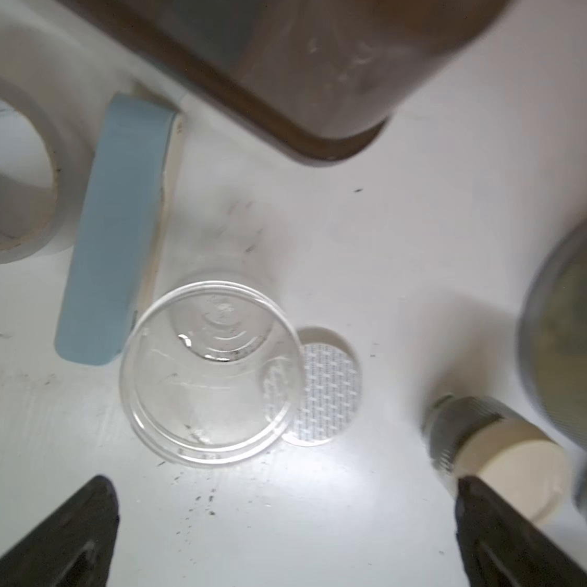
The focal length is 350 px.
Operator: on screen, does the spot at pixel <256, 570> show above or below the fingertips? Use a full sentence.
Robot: In the picture, the spot at pixel <256, 570> is below the fingertips.
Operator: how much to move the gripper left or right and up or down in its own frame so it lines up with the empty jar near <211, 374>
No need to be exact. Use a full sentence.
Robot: Aligning the claw with the empty jar near <211, 374> in gripper coordinates takes 6 cm to the left and 9 cm down.
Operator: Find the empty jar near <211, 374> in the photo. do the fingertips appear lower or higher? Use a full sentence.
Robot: In the photo, the fingertips appear lower than the empty jar near <211, 374>.
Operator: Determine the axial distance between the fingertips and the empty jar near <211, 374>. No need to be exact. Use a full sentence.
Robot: The remaining forward travel before the fingers are even with the empty jar near <211, 374> is 16 cm.
